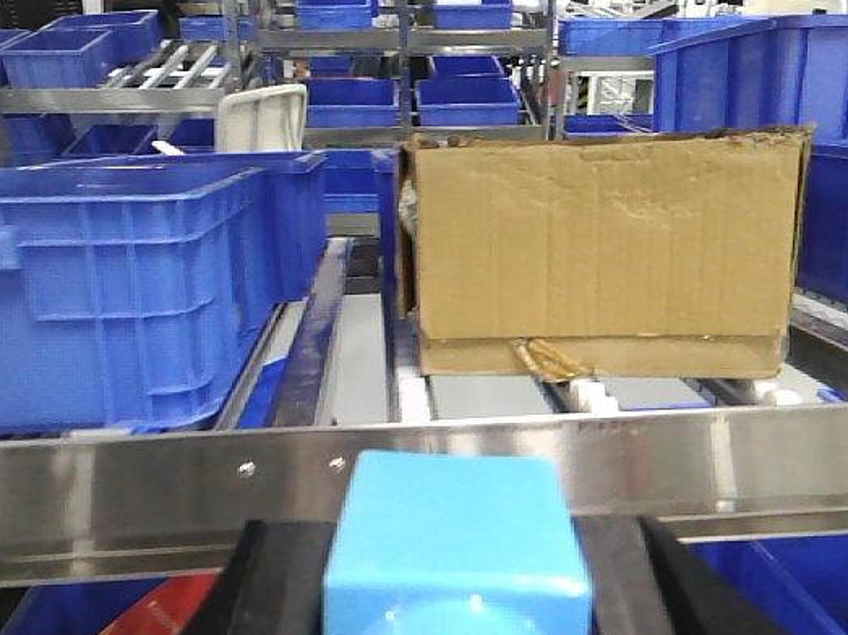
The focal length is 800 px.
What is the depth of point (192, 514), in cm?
52.2
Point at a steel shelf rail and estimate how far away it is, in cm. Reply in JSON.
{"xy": [772, 467], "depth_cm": 56.2}
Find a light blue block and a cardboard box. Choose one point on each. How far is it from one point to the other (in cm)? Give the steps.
Light blue block: at (451, 533), depth ≈ 9.4 cm
Cardboard box: at (602, 247), depth ≈ 64.1 cm
Offset across the image ≈ 16.4 cm
Depth offset = 64.1 - 9.4 = 54.7 cm
Total distance = √(offset across the image² + depth offset²) = √(16.4² + 54.7²) = 57.1 cm
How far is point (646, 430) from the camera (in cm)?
54.9
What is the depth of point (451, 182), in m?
0.63
